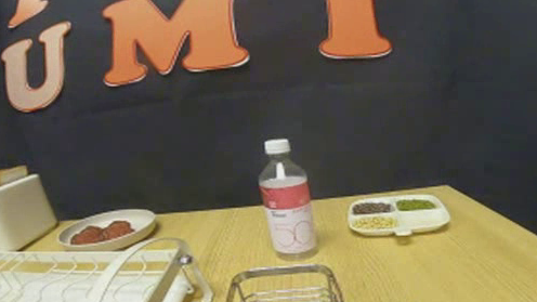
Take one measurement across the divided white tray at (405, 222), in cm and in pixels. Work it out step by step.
Actual size: about 15.9 cm
Opposite edges: (348, 214), (449, 214)
Apparent size = 449 - 348 = 101 px
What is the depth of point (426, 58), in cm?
67.3
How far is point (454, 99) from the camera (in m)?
0.69
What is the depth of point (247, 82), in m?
0.69
